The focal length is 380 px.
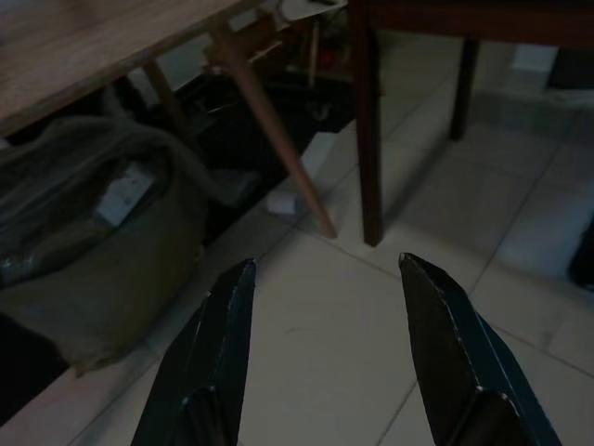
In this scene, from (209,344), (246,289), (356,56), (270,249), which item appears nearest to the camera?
(209,344)

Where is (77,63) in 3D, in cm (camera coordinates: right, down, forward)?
(-31.5, -22.4, 53.3)

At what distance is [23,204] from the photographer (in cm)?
74.0

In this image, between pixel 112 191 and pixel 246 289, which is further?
pixel 112 191

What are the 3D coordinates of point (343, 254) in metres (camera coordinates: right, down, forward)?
(0.120, 0.088, 1.057)

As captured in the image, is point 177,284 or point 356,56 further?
point 177,284

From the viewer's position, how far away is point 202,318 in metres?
0.08

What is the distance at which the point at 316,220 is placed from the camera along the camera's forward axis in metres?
1.16

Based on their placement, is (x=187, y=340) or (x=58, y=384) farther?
(x=58, y=384)

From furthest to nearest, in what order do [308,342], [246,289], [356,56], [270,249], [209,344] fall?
[270,249] > [308,342] > [356,56] > [246,289] > [209,344]

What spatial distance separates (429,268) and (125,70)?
555 mm

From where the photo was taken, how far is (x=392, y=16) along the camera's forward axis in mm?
622

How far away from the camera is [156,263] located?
33.09 inches

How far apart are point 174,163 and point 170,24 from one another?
34.8 centimetres

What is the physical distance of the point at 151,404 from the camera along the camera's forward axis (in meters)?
0.07

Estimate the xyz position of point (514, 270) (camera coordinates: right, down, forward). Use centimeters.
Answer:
(53.1, 12.0, 94.1)

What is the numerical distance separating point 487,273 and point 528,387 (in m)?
0.98

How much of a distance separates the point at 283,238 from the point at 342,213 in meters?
0.20

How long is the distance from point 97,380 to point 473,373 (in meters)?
1.04

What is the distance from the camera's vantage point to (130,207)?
76.0 cm

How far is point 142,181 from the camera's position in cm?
78.1

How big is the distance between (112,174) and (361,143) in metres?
0.53

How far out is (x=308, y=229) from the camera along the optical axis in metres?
1.14
